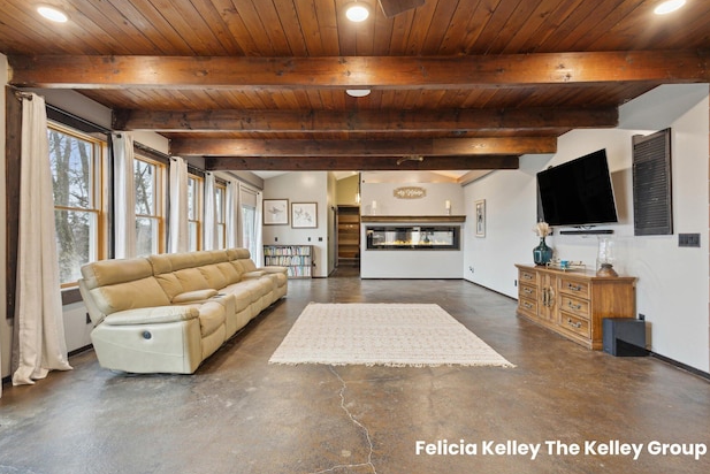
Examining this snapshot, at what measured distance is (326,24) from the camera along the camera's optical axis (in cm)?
230

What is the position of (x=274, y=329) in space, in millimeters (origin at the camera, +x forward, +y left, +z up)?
(4143, 1005, -1160)

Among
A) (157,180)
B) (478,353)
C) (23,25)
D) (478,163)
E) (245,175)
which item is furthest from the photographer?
(245,175)

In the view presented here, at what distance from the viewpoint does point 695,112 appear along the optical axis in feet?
9.12

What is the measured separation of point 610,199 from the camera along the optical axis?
11.5 ft

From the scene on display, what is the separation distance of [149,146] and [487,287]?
21.7 feet

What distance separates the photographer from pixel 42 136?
2832 mm

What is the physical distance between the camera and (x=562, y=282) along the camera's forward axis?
12.6 ft

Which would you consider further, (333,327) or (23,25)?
(333,327)

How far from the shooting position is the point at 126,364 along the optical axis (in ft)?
9.09

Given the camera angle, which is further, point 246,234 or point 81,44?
point 246,234

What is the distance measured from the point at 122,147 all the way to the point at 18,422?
2890 mm

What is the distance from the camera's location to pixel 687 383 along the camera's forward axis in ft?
8.49

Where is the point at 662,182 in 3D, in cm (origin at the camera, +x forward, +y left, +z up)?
(304, -283, 50)

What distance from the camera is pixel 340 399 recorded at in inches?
93.0

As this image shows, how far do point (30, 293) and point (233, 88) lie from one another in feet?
7.68

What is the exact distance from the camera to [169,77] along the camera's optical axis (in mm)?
2701

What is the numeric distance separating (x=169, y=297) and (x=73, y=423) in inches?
63.8

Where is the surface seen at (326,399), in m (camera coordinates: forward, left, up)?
(2.36, 0.20, -1.16)

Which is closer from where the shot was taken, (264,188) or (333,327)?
(333,327)

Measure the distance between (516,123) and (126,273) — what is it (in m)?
4.44

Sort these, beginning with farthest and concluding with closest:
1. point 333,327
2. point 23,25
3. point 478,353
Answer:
point 333,327 > point 478,353 > point 23,25

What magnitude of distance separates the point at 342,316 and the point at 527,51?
3653 millimetres
